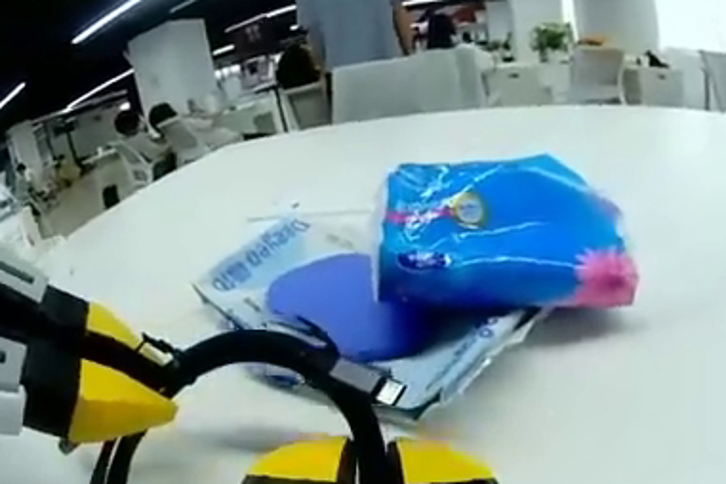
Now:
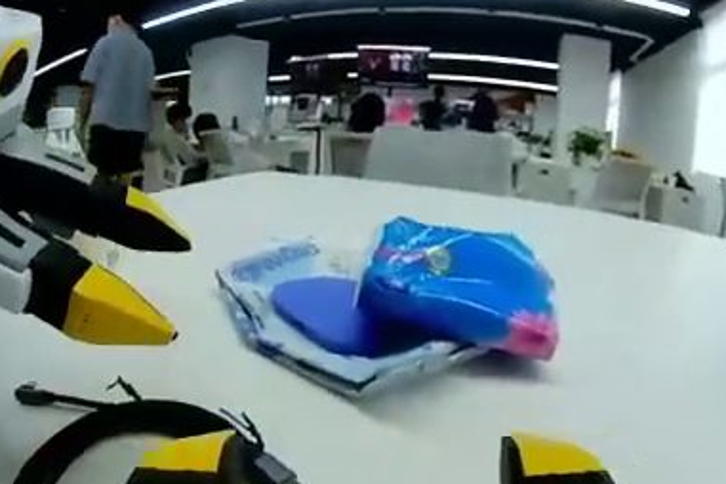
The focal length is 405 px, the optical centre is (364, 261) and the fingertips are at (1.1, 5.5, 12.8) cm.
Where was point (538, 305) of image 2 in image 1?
[606, 240]
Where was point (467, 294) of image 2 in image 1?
[517, 247]
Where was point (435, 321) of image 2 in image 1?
[487, 294]
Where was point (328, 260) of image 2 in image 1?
[323, 233]
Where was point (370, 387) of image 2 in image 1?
[431, 411]
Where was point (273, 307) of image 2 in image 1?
[273, 316]
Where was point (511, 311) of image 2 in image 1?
[576, 257]
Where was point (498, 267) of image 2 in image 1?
[544, 203]
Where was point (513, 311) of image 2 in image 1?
[578, 256]
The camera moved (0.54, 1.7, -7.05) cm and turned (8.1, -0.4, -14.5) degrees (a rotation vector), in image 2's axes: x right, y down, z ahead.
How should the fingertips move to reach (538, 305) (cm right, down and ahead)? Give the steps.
Match in image 1: (606, 240)
Lens distortion: too large to triangulate
Estimated depth ≈ 24.2 cm
Right of the camera ≈ 11.1 cm
Down from the camera ≈ 2.8 cm
Offset = (right, down, depth) - fingertips = (11.1, 2.8, 24.2) - (1.1, 5.5, 12.8) = (10.0, -2.7, 11.4) cm
Between the fingers? no
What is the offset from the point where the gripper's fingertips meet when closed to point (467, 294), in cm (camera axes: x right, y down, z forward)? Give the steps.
Match in image 1: (517, 247)
Lens distortion: small
Without the rotation = (517, 247) rotated by (-8.1, 0.4, 14.5) degrees = (513, 344)
Disparity in y = 344 - 294 = 50 px
Pixels from centre = 344 - 261 = 83 px
Depth = (focal length × move down - pixels from centre × move ahead) / disparity = (405 × 1.7 - 83 × (-7.05)) / 50 = (688.5 - (-585.15)) / 50 = 1273.65 / 50 = 25.5 cm
Right of the camera = (x - centre x) × depth / focal length = (467 - 364) × 25.5 / 405 = 6.5 cm
Down from the camera = (y - centre y) × depth / focal length = (294 - 261) × 25.5 / 405 = 2.1 cm
Offset = (right, down, depth) - fingertips = (6.5, 2.1, 25.5) - (1.1, 5.5, 12.8) = (5.4, -3.4, 12.7) cm
Between the fingers? no
